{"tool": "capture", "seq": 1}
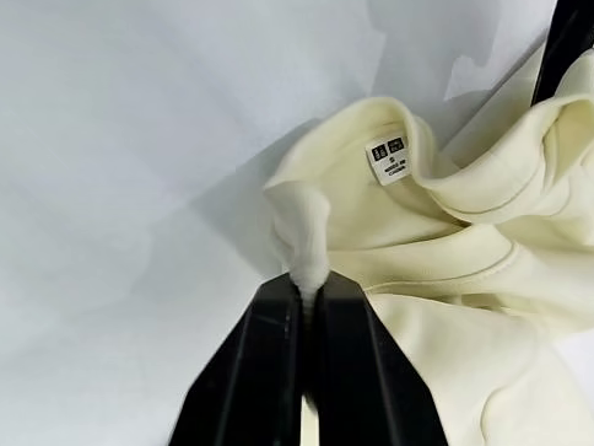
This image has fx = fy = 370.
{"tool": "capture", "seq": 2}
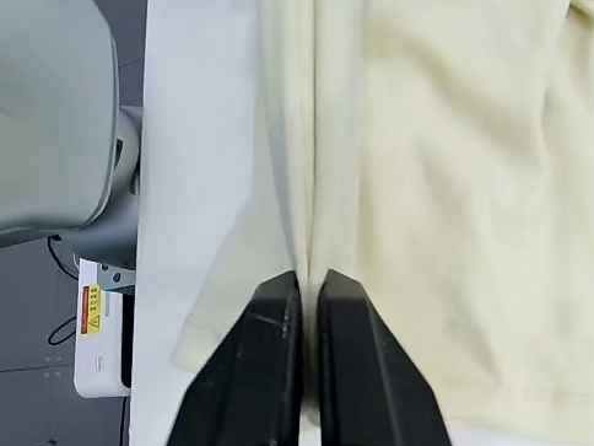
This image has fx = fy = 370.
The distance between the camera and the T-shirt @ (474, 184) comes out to 16.6 centimeters.
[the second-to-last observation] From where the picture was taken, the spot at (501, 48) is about 18.1 centimeters away.
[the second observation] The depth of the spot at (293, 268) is 8.3 centimeters.
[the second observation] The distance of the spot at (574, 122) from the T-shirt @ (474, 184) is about 5.1 centimeters.
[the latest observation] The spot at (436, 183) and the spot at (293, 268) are 11.2 centimeters apart.
